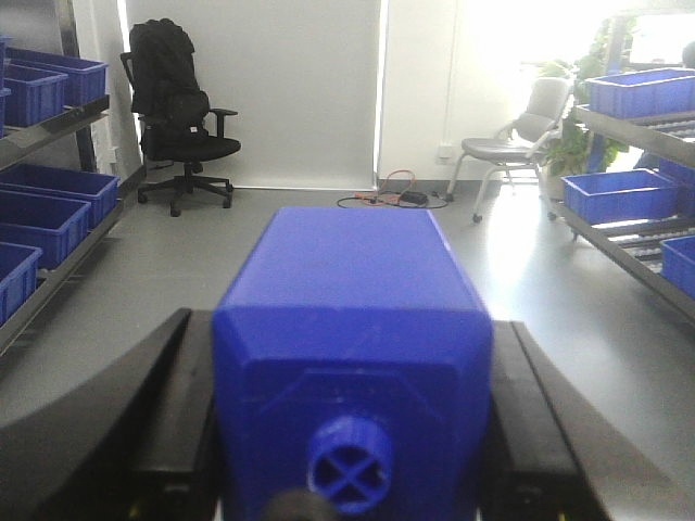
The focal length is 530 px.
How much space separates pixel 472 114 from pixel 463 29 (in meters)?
0.50

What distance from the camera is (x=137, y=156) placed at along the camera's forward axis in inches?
133.50

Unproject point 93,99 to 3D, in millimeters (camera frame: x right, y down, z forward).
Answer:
(-1101, -629, 2469)

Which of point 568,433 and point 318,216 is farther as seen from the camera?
point 318,216

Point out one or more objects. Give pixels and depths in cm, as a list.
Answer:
- small round cap (348, 468): 7.4 cm
- similar blue block (352, 325): 7.8 cm

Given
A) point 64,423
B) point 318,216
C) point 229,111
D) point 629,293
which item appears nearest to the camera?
point 64,423

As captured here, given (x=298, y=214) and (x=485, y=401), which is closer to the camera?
(x=485, y=401)

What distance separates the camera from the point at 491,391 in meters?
0.08

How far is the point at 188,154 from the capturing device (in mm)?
3193

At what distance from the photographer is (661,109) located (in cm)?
219.8

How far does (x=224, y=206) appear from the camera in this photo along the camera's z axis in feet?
10.78

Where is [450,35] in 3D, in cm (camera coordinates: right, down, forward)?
(68.9, -120.8, 323.0)

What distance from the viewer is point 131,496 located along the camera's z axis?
73 mm

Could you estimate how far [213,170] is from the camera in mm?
3535

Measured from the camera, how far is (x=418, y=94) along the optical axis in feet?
10.92

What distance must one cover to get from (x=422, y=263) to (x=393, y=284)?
11 mm

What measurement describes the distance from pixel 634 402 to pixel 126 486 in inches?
74.39
